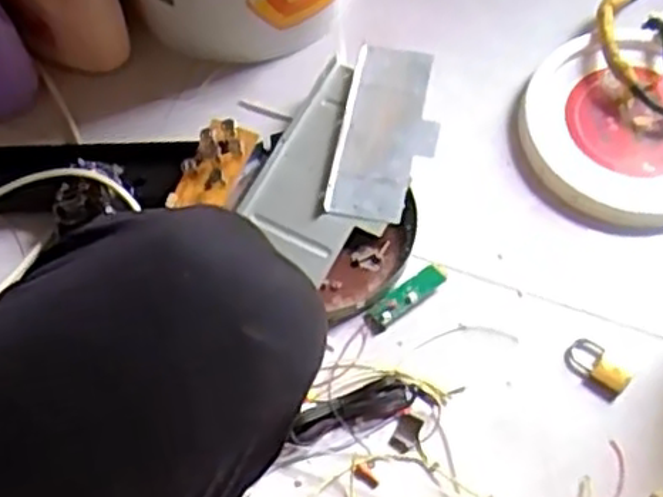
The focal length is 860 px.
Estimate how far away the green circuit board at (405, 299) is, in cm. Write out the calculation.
Edge pixels: (367, 325), (443, 270)
Real size ≈ 8.9 cm
Apparent size = √((443 − 367)² + (325 − 270)²) = 94 px
Distance = focal length × real size ÷ apparent size = 860 × 8.9 ÷ 94 = 81.4 cm
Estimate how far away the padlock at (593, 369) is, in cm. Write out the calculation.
Edge pixels: (569, 345), (623, 392)
Real size ≈ 6.5 cm
Apparent size = √((623 − 569)² + (392 − 345)²) = 72 px
Distance = focal length × real size ÷ apparent size = 860 × 6.5 ÷ 72 = 77.6 cm
